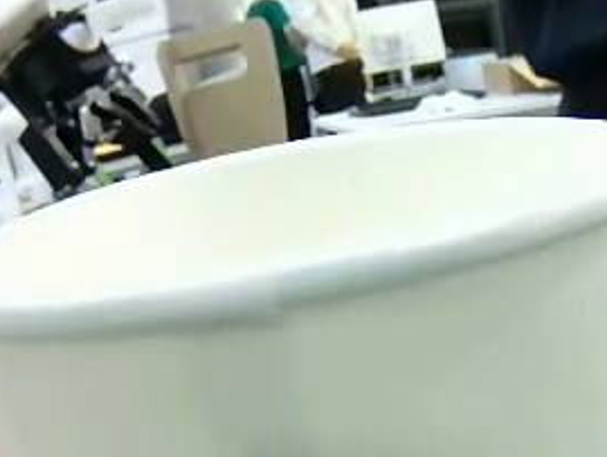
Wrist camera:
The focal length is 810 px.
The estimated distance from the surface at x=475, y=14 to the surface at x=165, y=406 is 679 cm.
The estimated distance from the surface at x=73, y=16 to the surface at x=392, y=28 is 495 cm.
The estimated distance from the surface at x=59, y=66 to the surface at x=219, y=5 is 597 cm.
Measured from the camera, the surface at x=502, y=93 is 207 cm away.
